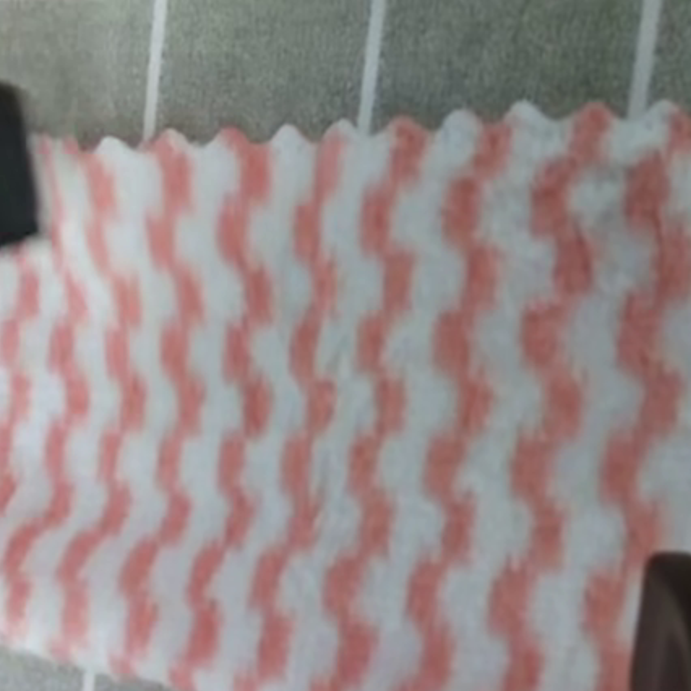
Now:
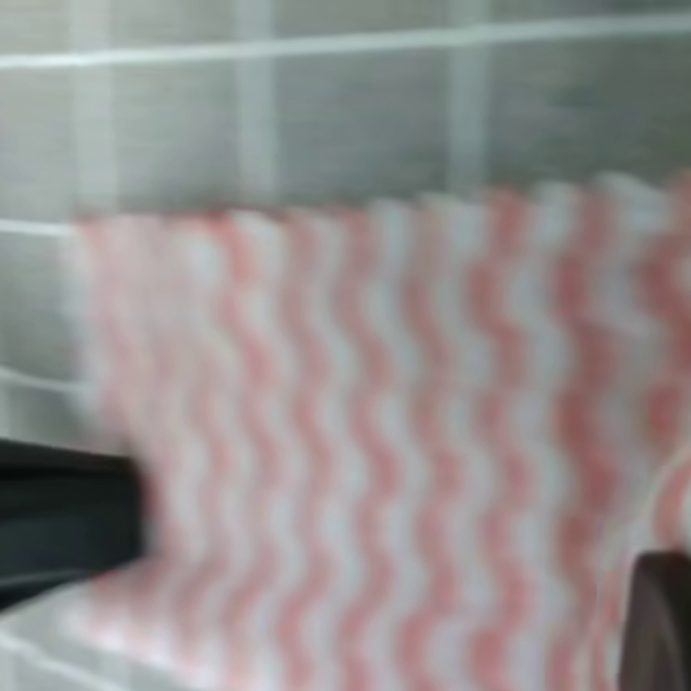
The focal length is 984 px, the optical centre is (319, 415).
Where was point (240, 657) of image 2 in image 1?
[77, 611]
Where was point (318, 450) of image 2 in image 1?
[186, 388]
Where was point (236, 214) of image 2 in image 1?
[119, 141]
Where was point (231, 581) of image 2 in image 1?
[74, 530]
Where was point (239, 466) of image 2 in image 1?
[95, 408]
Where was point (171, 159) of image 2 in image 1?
[53, 83]
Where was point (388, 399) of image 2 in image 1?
[267, 333]
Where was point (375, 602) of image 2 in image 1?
[236, 547]
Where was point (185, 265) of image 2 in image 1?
[57, 193]
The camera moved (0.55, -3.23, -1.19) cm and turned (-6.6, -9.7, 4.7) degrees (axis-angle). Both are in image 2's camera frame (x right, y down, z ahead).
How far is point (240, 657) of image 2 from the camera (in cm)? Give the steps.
In image 1: (77, 611)
Lens distortion: small
Without the rotation = (77, 611) rotated by (6.6, 9.7, -4.7) degrees = (262, 503)
Disparity in y = 503 - 657 = -154 px
Pixels from centre = 503 - 415 = 88 px
Depth = (focal length * move down - pixels from centre * move ahead) / disparity = (984 * (-3.23) - 88 * (-1.19)) / (-154) = (-3178.32 - (-104.72)) / (-154) = -3073.6 / (-154) = 20.0 cm
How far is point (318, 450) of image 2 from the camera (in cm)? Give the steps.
In image 1: (186, 388)
Lens distortion: small
Without the rotation = (186, 388) rotated by (6.6, 9.7, -4.7) degrees = (347, 278)
Disparity in y = 278 - 450 = -172 px
Pixels from centre = 278 - 415 = -137 px
Depth = (focal length * move down - pixels from centre * move ahead) / disparity = (984 * (-3.23) - (-137) * (-1.19)) / (-172) = (-3178.32 - 163.03) / (-172) = -3341.35 / (-172) = 19.4 cm
